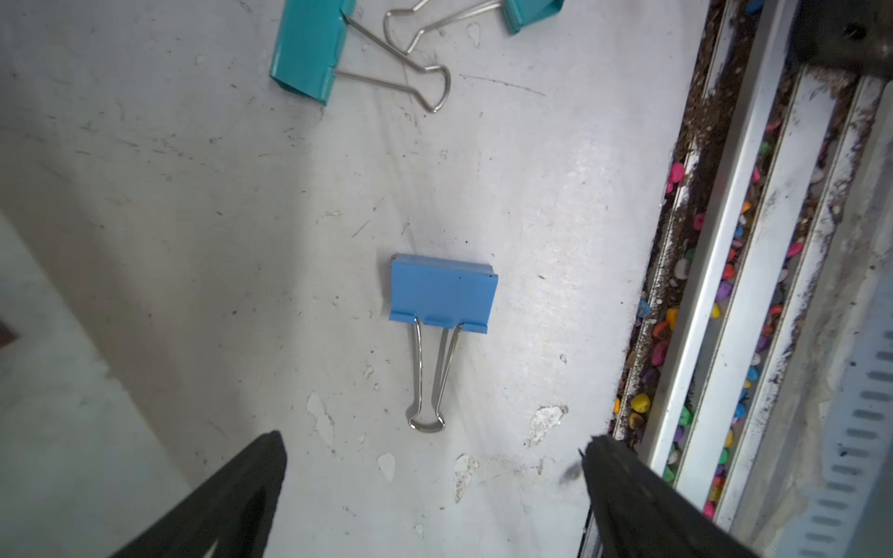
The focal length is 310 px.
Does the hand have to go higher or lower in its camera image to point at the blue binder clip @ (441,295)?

That's a move up.

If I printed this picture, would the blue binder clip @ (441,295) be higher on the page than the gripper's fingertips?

Yes.

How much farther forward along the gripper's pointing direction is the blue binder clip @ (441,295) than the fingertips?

2.7 inches in the pointing direction.

